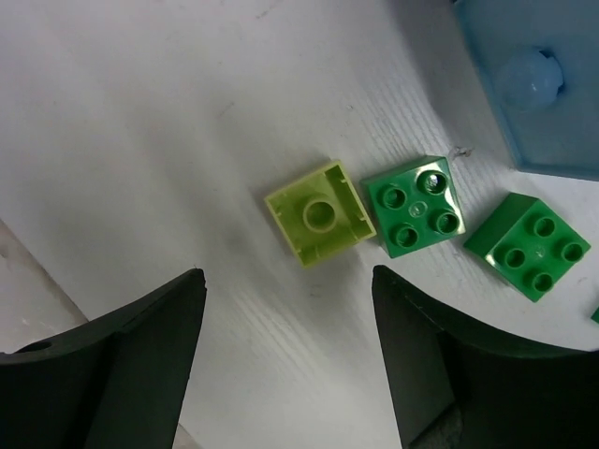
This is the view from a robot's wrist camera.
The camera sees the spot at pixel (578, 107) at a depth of 4.2 inches.
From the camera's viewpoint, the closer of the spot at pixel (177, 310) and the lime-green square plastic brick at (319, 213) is the spot at pixel (177, 310).
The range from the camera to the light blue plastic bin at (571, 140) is 4.6 inches.
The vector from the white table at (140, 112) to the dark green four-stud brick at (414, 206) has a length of 4.6 inches.
